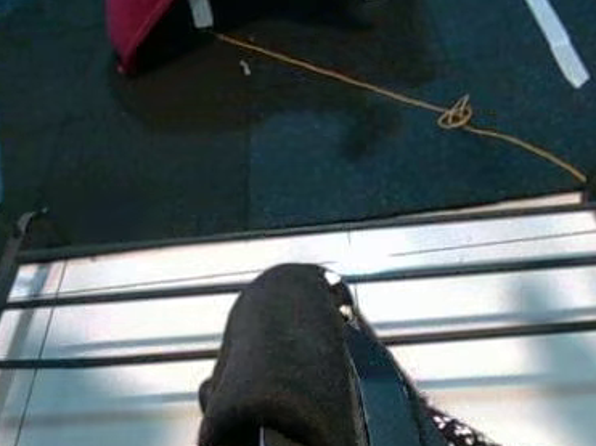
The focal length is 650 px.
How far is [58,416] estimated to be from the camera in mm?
970

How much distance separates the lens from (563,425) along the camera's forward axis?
2.919ft

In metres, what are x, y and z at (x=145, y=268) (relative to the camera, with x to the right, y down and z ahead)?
(-0.271, 0.083, 1.142)

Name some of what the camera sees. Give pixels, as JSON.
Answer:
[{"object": "cloth", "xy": [289, 342]}]

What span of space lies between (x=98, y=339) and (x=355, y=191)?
0.52m

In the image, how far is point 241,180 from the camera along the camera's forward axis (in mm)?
1253

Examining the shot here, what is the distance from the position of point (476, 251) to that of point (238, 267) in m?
0.40

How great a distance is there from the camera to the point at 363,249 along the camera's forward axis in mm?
1104

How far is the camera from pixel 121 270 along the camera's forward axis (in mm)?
1146

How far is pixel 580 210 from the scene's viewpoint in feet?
3.40

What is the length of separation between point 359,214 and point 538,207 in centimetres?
29.4

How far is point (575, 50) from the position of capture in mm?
1369

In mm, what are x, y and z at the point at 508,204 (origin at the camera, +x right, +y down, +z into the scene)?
(356, -29, 1123)

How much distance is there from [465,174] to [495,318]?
298mm

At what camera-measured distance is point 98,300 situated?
0.97 meters
